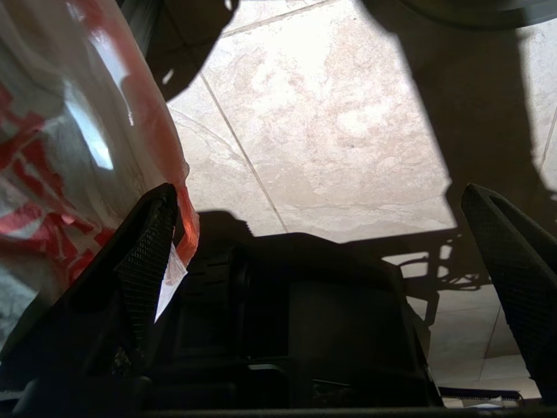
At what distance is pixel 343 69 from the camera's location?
12.70 inches

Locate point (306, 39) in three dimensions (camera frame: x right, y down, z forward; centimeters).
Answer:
(2.3, -13.7, 30.3)

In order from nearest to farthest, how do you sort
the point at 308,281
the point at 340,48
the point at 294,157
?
the point at 340,48, the point at 294,157, the point at 308,281

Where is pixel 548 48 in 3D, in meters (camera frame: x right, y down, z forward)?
(0.223, -0.132, 0.299)

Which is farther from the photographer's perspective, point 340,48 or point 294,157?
point 294,157

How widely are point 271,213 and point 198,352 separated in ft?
0.599

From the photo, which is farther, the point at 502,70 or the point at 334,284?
the point at 334,284

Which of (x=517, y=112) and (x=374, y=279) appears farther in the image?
(x=374, y=279)

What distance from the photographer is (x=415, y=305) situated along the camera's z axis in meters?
0.675

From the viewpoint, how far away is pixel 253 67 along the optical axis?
1.061 feet

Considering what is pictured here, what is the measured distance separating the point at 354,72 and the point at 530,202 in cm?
29.7

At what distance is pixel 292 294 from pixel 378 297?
13.5cm

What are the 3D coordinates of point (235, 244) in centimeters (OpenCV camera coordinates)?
(-5.9, 5.0, 52.9)

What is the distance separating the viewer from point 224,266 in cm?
46.5

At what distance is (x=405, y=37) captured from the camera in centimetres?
29.9

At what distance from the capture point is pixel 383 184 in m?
0.432

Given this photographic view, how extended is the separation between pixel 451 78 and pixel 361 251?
28.1cm

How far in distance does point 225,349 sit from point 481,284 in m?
0.446

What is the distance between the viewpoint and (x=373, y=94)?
34.0 centimetres

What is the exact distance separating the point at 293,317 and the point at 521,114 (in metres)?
0.339

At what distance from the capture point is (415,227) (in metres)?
0.495

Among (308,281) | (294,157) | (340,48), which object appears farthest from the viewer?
(308,281)

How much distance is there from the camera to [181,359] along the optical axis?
0.417 meters
